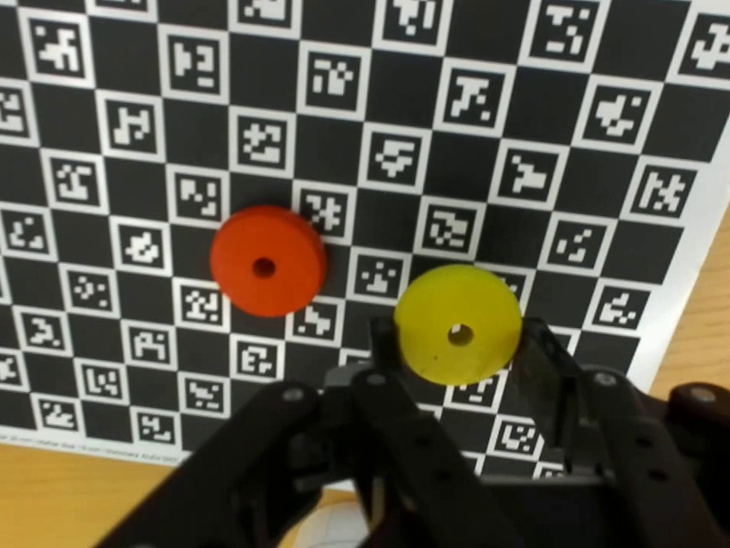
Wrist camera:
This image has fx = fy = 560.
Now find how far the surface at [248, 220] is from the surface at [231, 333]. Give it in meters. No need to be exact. 0.05 m
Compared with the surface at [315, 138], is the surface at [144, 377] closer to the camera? no
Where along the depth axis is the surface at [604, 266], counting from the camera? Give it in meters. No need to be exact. 0.18 m
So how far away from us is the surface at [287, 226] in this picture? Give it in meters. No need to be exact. 0.17 m
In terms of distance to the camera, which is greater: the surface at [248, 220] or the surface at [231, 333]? the surface at [231, 333]
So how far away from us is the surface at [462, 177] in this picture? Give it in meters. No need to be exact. 0.17 m
